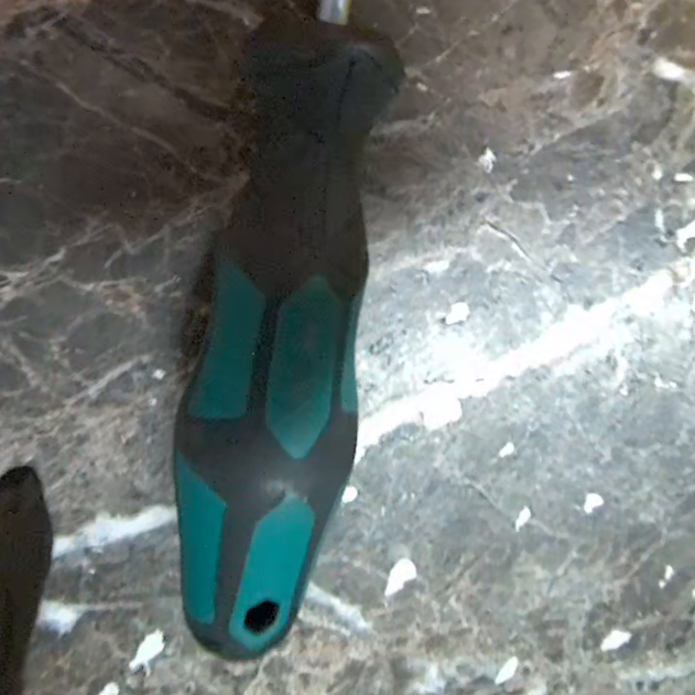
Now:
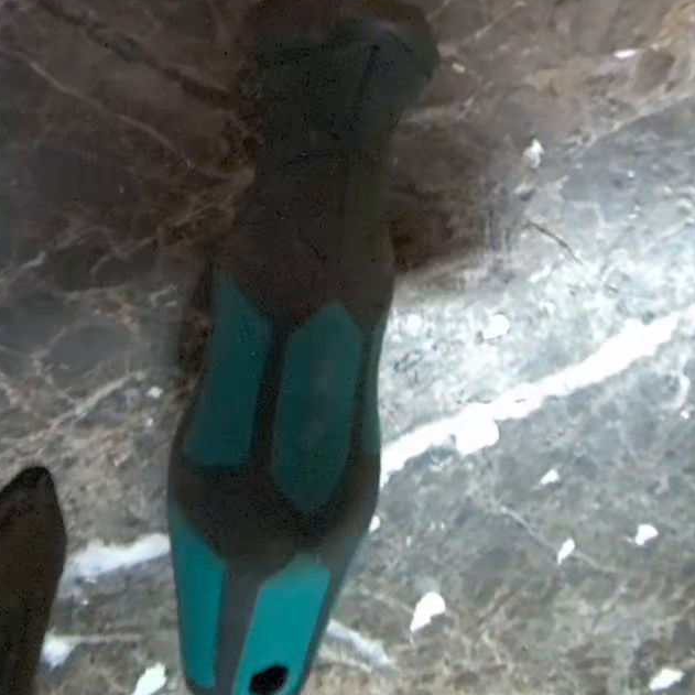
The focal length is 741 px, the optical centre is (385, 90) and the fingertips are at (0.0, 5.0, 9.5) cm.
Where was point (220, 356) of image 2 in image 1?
[222, 326]
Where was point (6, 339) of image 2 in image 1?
[28, 327]
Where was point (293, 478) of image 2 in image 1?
[284, 429]
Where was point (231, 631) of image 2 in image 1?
[229, 568]
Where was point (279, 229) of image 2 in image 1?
[271, 218]
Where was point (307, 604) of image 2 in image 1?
[297, 540]
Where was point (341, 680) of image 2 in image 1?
[323, 644]
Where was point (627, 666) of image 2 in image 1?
[580, 628]
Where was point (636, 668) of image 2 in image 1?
[588, 629]
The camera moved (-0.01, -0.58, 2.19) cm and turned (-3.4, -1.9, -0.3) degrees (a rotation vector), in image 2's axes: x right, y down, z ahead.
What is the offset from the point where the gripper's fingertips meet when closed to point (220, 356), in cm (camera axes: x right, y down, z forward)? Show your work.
Match in image 1: (222, 326)
Lens distortion: small
Corrected for the turn = (222, 326) rotated by (3.4, 1.9, 0.3) degrees = (249, 276)
Shift in y = 276 − 356 = -80 px
Pixels from centre = 276 − 90 = 186 px
Depth = (focal length × move down − pixels from centre × move ahead) / shift = (741 × (-0.58) − 186 × 2.19) / (-80) = (-429.78 − 407.34) / (-80) = -837.12 / (-80) = 10.5 cm
Right of the camera ≈ -2.3 cm
Down from the camera ≈ 3.5 cm
From the fingertips = (right, down, depth) − fingertips = (-2.3, 3.5, 10.5) − (0.0, 5.0, 9.5) = (-2.3, -1.5, 1.0) cm
If I closed now, would that point be between the fingertips? no
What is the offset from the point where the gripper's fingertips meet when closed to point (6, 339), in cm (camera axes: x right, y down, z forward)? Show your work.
Match in image 1: (28, 327)
Lens distortion: small
Corrected for the turn = (28, 327) rotated by (3.4, 1.9, 0.3) degrees = (62, 274)
Shift in y = 274 − 339 = -65 px
Pixels from centre = 274 − 90 = 184 px
Depth = (focal length × move down − pixels from centre × move ahead) / shift = (741 × (-0.58) − 184 × 2.19) / (-65) = (-429.78 − 402.96) / (-65) = -832.74 / (-65) = 12.8 cm
Right of the camera ≈ -6.6 cm
Down from the camera ≈ 4.0 cm
From the fingertips = (right, down, depth) − fingertips = (-6.6, 4.0, 12.8) − (0.0, 5.0, 9.5) = (-6.6, -1.0, 3.3) cm
If I closed now, would that point be between the fingertips? no
